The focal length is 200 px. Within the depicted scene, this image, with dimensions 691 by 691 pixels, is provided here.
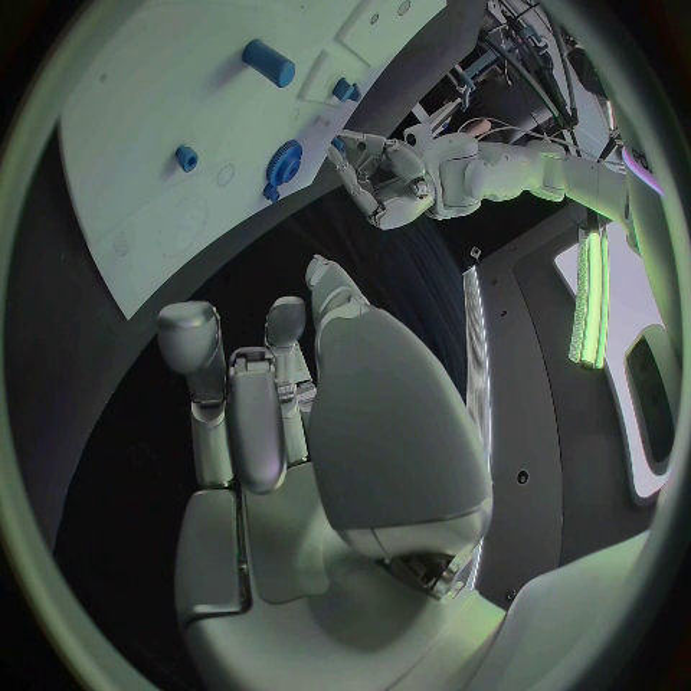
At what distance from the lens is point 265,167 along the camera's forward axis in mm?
206

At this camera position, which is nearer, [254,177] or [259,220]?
[254,177]

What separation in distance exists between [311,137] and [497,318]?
2.594 metres

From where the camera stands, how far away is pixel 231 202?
200mm

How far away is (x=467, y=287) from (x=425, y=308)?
1.763 metres

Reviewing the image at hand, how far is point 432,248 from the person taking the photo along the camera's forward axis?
6.691 feet

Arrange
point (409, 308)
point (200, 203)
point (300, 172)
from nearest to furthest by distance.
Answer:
point (200, 203) < point (300, 172) < point (409, 308)

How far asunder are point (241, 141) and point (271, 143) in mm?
52

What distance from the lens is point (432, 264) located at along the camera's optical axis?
1.897 metres

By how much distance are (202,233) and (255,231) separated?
0.580 ft

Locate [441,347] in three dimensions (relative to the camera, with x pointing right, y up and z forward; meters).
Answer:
(0.894, -0.020, 1.593)

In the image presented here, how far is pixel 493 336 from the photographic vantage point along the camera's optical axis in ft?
6.182

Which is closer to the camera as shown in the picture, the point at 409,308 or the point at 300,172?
the point at 300,172

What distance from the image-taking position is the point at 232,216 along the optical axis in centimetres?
22.6

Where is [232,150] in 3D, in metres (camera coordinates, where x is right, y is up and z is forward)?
(-0.109, 0.156, 0.139)

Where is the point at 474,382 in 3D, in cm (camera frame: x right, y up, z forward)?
(149.6, -33.6, 185.7)

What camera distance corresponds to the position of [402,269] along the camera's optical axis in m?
1.382

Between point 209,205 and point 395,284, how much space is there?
1222 millimetres

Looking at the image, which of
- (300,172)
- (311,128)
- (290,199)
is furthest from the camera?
(290,199)

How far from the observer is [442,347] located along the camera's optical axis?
162.5 centimetres

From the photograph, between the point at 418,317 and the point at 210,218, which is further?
the point at 418,317

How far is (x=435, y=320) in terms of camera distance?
161.8 centimetres

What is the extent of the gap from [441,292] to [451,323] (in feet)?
0.966
